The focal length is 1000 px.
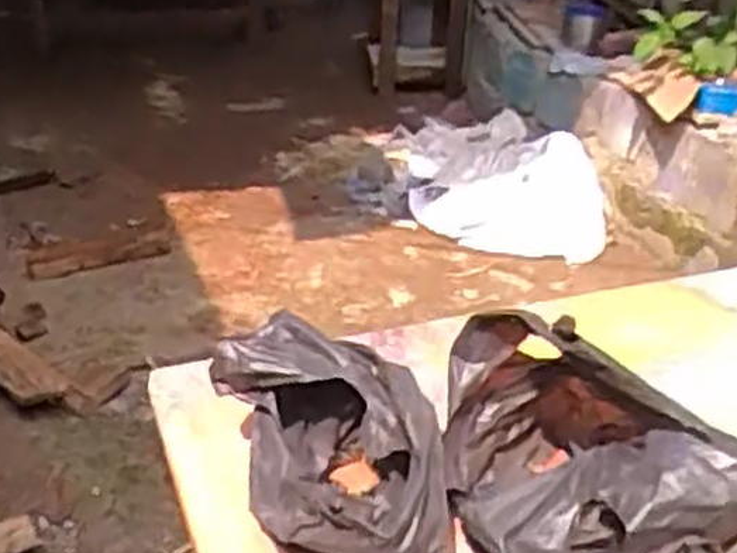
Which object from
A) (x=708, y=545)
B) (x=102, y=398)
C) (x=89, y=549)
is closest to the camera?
(x=708, y=545)

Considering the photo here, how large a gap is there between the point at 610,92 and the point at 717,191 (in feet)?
1.52

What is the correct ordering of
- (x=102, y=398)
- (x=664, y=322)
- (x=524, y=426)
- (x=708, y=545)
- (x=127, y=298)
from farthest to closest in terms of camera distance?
(x=127, y=298), (x=102, y=398), (x=664, y=322), (x=524, y=426), (x=708, y=545)

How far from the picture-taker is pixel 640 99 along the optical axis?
2.71 m

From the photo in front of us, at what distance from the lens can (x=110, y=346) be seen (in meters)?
2.13

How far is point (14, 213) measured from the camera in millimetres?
2703

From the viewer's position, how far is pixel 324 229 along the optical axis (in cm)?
261.8

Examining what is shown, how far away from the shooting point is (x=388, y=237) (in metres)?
2.60

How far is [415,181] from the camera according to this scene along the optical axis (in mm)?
2927

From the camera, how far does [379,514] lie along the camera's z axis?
60.9cm

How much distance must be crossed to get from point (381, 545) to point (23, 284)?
2.05 meters

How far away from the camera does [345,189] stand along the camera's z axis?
297.1 centimetres

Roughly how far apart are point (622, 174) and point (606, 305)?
1868 mm

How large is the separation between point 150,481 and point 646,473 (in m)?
1.37

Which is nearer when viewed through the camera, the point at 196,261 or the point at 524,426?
the point at 524,426

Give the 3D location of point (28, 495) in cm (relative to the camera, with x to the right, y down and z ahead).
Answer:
(-59.3, 38.2, 177.5)

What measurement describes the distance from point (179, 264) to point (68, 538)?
897 mm

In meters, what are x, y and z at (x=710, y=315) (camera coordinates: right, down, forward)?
(0.322, 0.036, 0.932)

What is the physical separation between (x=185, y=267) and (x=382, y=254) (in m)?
0.49

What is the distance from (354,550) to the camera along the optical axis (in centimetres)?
56.3

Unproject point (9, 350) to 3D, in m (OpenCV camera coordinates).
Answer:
(-0.728, 0.149, 2.051)

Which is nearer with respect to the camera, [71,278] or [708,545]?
[708,545]

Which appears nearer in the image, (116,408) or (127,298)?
(116,408)
